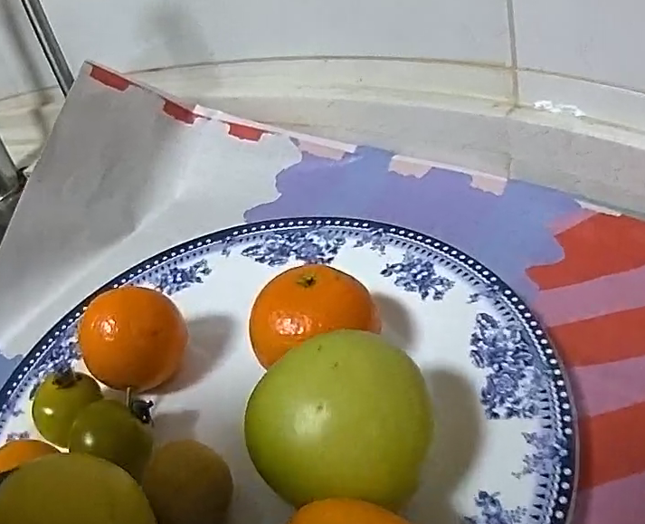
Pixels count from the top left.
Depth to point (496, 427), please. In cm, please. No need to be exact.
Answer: It's roughly 15 cm from the lens.
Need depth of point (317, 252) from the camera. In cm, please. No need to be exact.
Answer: Its depth is about 23 cm.
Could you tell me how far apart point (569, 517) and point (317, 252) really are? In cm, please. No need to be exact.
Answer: 15 cm or so.
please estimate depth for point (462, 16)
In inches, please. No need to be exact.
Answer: 9 in.
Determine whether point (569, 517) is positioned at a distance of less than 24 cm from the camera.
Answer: yes
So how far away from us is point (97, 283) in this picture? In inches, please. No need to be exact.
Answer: The depth is 12 in.
